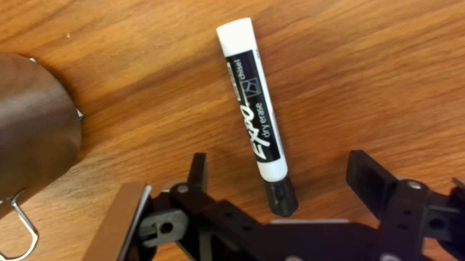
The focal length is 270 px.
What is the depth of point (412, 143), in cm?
16.5
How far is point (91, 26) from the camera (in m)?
0.160
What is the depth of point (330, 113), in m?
0.164
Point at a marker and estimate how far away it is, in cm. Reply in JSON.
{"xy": [250, 91], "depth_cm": 14.9}
